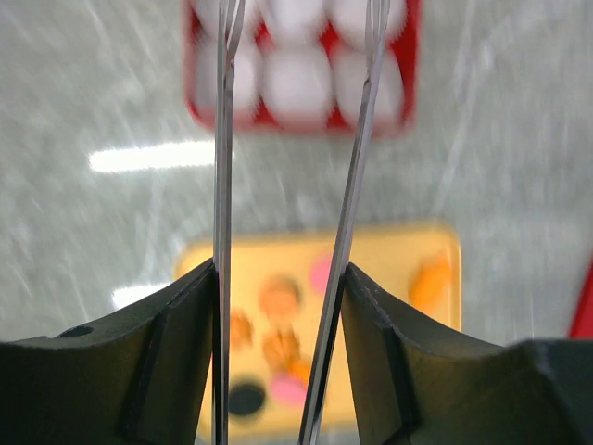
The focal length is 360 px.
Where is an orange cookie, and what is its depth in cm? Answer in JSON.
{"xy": [279, 292], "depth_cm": 37.0}
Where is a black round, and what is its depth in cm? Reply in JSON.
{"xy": [247, 394], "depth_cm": 38.9}
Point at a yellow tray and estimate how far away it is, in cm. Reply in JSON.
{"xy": [390, 254], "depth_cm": 39.7}
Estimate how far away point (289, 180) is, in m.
0.38
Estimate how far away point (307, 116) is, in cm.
35.1
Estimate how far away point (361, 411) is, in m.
0.10
